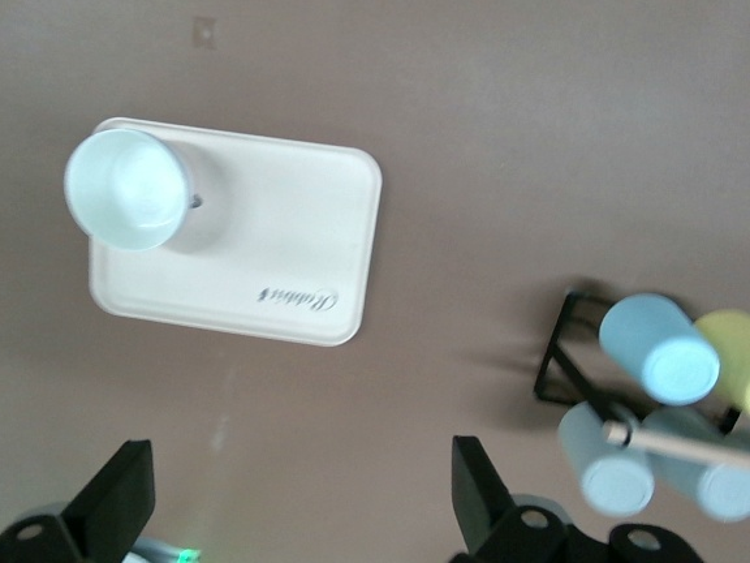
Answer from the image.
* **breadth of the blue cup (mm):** 69
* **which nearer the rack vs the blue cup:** blue cup
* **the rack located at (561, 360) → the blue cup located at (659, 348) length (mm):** 131
